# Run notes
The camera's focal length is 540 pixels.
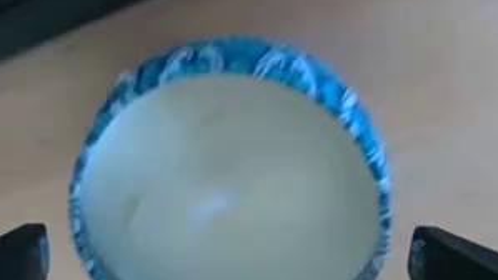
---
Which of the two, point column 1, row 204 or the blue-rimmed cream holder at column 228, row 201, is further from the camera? The farther one is point column 1, row 204.
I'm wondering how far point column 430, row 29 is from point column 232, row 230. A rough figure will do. Estimated: 0.06 m.
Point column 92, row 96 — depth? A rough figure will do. Somewhere near 0.13 m.
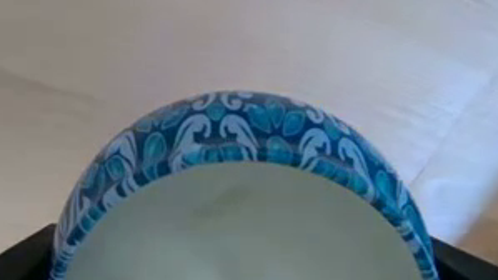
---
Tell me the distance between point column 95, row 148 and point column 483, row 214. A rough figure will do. It's about 0.15 m.
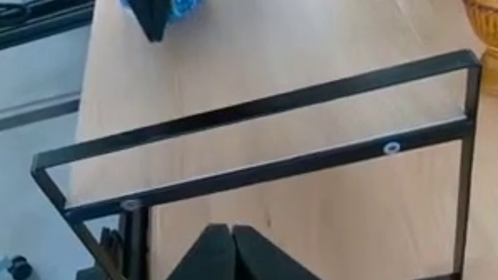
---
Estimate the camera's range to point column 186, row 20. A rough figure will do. Its depth is about 0.36 m.
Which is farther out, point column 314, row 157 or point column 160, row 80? Point column 160, row 80, I'd say.
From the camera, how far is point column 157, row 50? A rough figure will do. It's roughly 0.34 m from the lens.
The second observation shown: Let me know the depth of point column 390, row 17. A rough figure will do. Approximately 0.16 m.
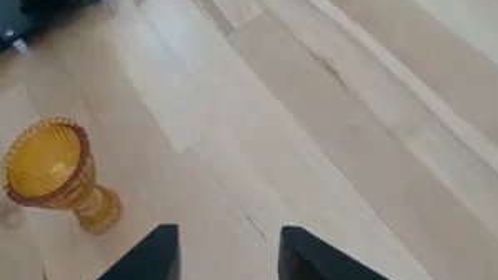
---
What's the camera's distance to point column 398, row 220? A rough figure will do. Close to 0.38 m.
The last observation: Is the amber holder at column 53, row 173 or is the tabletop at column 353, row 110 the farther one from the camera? The tabletop, I'd say.
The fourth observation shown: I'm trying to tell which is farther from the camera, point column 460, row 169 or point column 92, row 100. Point column 92, row 100 is the more distant one.
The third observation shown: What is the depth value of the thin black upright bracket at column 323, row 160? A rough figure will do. I'd estimate 0.26 m.
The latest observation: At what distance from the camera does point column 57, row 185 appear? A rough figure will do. Looks like 0.35 m.
